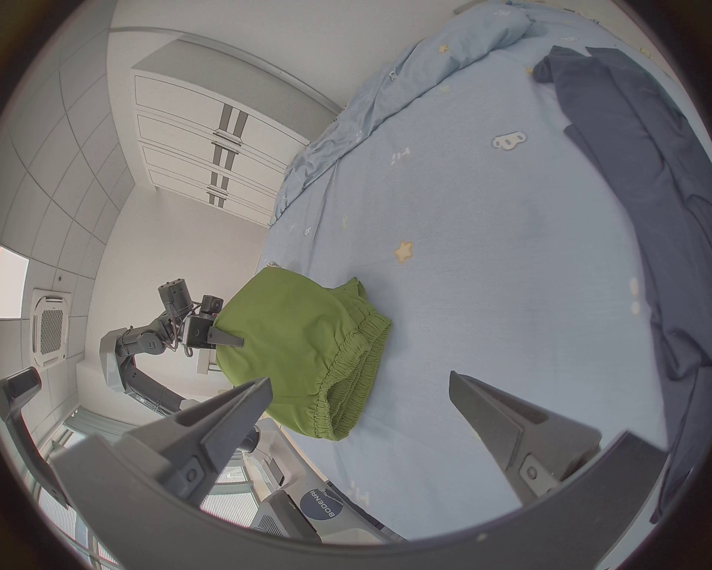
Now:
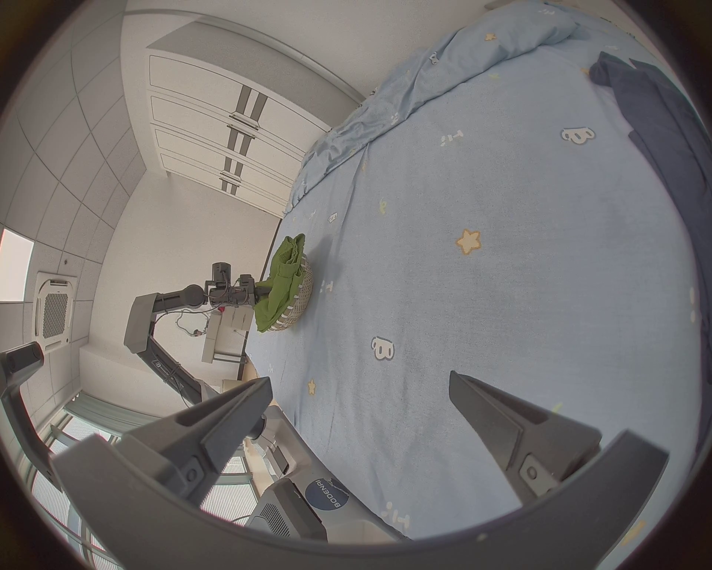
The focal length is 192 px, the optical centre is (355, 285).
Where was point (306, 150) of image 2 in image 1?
[287, 163]
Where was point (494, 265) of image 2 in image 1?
[421, 270]
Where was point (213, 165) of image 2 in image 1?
[200, 180]
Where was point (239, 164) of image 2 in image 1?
[225, 178]
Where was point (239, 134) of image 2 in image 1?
[224, 150]
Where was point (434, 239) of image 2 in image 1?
[379, 250]
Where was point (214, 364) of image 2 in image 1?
[209, 375]
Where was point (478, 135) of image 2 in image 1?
[422, 152]
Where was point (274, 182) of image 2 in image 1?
[260, 194]
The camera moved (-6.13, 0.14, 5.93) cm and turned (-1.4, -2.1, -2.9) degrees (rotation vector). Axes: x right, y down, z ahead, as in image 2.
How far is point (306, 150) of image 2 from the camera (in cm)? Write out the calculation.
Same point in image 1: (287, 163)
Lens distortion: too large to triangulate
Estimated depth ≈ 125.9 cm
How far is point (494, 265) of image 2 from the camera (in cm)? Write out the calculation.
Same point in image 1: (421, 270)
Lens distortion: too large to triangulate
Estimated depth ≈ 19.5 cm
